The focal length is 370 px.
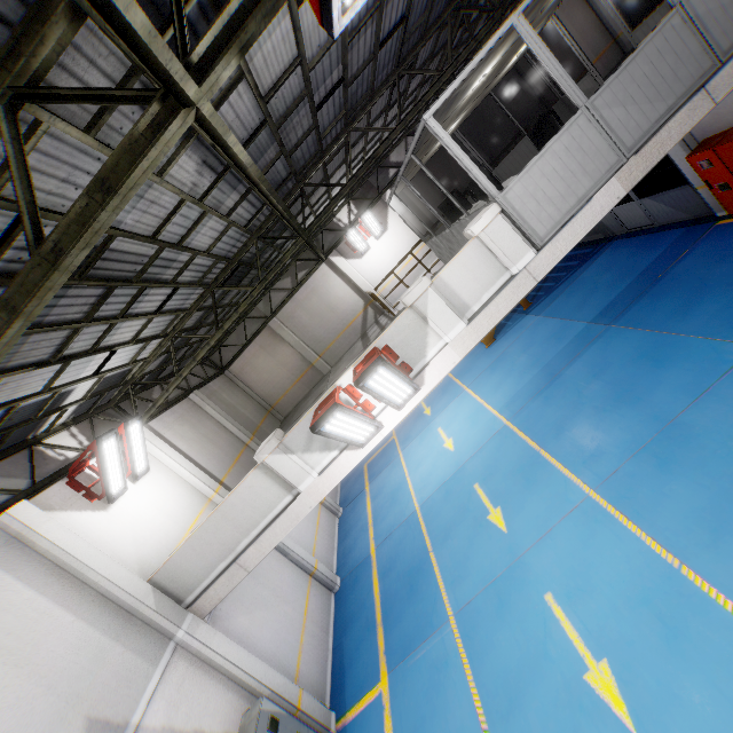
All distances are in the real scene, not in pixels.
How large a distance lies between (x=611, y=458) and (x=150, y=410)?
12052 mm

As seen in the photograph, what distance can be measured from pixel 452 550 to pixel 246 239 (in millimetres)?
9816

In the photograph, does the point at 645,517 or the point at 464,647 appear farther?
the point at 464,647

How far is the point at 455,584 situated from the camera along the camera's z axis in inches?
327

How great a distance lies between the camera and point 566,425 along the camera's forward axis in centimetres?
916

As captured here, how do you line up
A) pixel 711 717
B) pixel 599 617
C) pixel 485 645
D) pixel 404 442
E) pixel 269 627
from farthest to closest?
pixel 404 442 → pixel 269 627 → pixel 485 645 → pixel 599 617 → pixel 711 717

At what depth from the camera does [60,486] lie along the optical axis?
794 centimetres

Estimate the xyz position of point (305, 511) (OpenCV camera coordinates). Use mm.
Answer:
(-1223, 2892, 7316)

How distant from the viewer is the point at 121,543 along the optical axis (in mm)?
7969

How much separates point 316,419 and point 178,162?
14.0 feet

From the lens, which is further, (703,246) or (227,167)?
(703,246)

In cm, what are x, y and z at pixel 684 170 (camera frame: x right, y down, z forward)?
(873, -540, 1007)

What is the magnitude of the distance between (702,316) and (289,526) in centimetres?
1016

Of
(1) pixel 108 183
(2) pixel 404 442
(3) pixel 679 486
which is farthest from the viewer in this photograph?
(2) pixel 404 442

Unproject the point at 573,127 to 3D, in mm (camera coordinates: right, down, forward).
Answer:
(3470, -4009, 6152)

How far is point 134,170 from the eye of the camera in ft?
9.39

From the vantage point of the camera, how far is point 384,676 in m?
8.02

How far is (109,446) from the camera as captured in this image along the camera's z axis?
8.38 meters

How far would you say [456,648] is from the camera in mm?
7152

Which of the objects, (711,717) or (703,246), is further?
(703,246)

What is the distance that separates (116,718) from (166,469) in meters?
5.79

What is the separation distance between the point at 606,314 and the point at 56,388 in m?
14.2

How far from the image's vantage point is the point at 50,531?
6.89m
